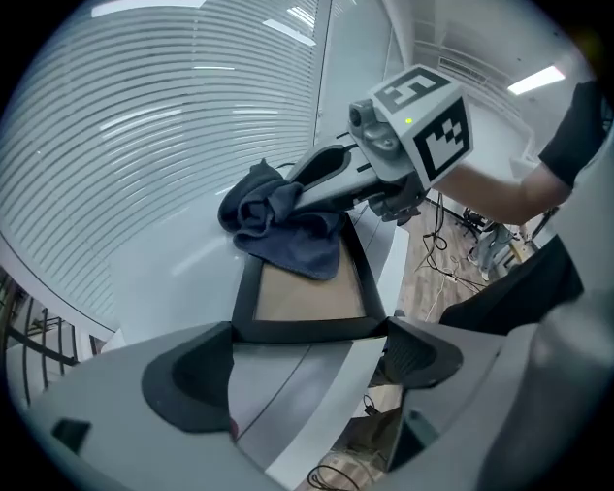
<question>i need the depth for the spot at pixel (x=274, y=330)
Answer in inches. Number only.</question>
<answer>3.8</answer>
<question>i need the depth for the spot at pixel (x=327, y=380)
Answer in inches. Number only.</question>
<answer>3.1</answer>
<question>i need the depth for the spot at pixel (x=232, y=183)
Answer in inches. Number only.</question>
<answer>17.2</answer>
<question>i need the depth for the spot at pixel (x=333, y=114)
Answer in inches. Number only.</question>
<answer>22.7</answer>
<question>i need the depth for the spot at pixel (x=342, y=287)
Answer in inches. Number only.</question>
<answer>4.7</answer>
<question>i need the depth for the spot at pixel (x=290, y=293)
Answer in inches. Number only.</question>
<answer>4.5</answer>
